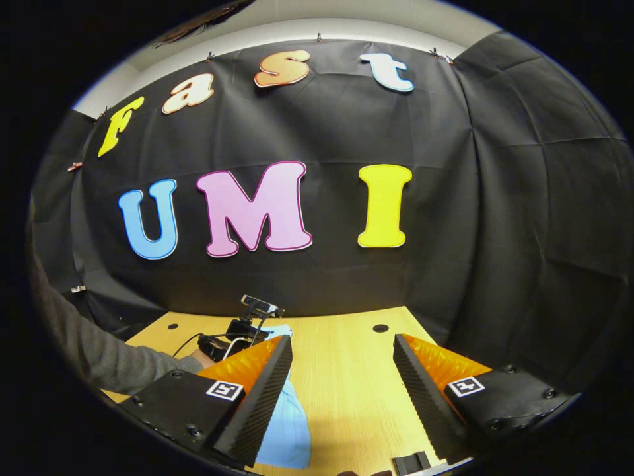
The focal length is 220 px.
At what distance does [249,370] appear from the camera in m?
0.088

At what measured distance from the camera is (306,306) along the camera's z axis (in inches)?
27.46

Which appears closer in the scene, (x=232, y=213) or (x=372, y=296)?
(x=232, y=213)

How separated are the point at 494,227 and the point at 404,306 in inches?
19.00

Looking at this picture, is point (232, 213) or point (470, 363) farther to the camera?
point (232, 213)

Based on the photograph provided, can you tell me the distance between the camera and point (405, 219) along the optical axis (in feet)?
2.090

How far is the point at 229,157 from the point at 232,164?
0.027 meters

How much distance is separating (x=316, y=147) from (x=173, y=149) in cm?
49.1

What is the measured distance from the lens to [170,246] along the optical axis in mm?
598

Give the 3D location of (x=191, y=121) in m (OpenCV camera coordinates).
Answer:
(-0.447, -0.453, 0.522)

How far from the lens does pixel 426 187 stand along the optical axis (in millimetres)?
616

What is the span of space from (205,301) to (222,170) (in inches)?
20.97

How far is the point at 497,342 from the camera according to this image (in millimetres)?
467

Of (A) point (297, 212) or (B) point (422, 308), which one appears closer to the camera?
(A) point (297, 212)

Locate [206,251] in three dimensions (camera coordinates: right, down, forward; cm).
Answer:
(-36.1, 4.7, 61.7)

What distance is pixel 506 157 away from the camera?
1.493 feet

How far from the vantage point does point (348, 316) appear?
2.325ft
